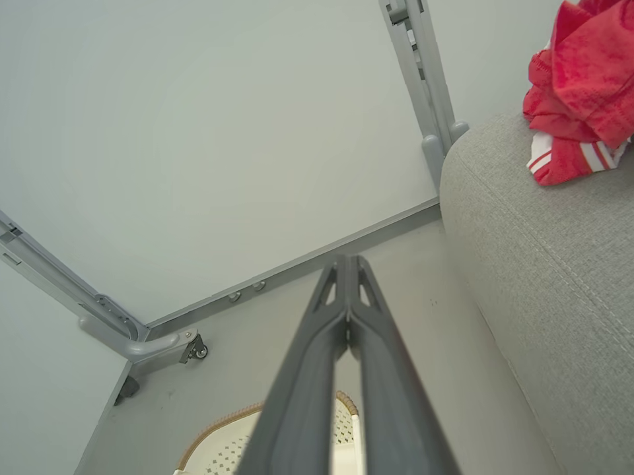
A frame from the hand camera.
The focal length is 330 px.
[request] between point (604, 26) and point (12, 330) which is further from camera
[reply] point (12, 330)
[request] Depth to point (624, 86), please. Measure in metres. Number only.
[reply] 0.17
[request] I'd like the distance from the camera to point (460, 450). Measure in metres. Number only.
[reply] 0.43
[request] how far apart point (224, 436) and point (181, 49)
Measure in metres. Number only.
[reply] 0.65
